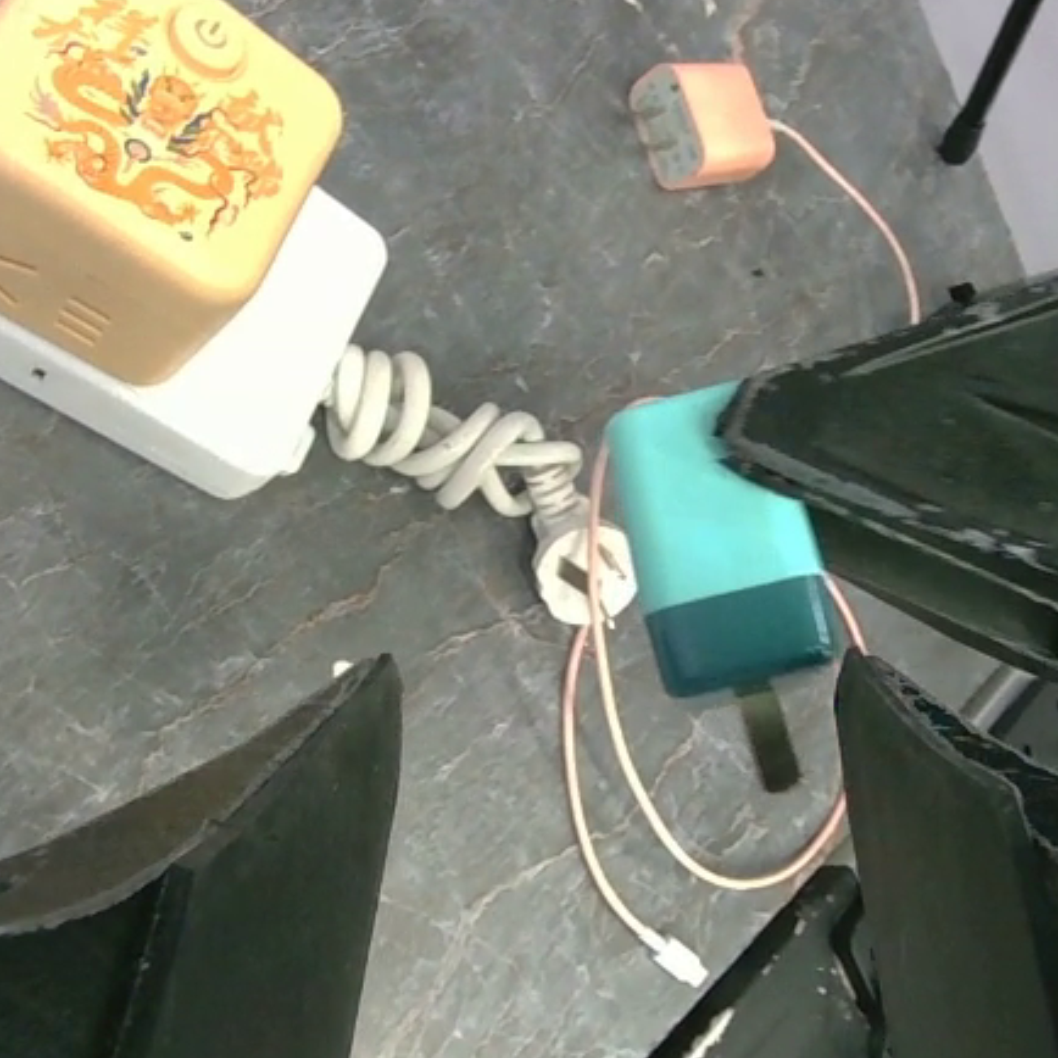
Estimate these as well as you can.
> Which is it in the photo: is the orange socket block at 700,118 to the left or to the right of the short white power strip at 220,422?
right
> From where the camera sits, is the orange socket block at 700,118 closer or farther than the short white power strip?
farther
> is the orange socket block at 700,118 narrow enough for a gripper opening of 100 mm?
yes
